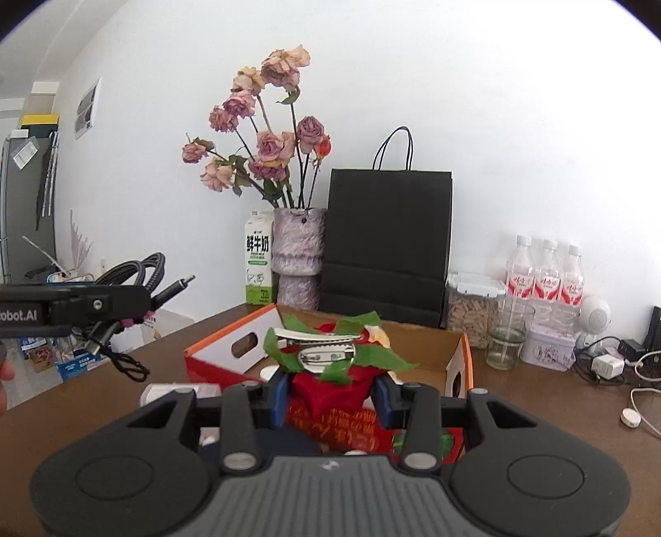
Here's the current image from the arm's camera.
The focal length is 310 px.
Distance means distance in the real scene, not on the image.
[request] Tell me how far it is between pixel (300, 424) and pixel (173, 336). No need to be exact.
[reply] 380 millimeters.
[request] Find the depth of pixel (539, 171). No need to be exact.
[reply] 503 millimeters.
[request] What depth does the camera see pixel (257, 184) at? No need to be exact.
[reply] 656 millimeters.
